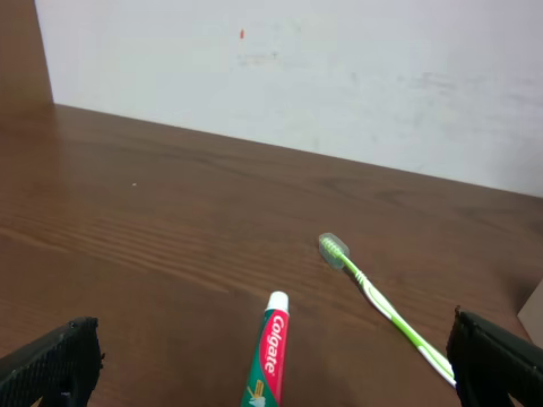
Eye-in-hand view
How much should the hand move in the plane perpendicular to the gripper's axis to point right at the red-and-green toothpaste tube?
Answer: left: 2 mm and down: 139 mm
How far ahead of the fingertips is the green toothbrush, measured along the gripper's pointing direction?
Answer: 239 mm
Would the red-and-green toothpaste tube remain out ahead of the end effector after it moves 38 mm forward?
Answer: yes
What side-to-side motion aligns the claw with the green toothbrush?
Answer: right: 66 mm
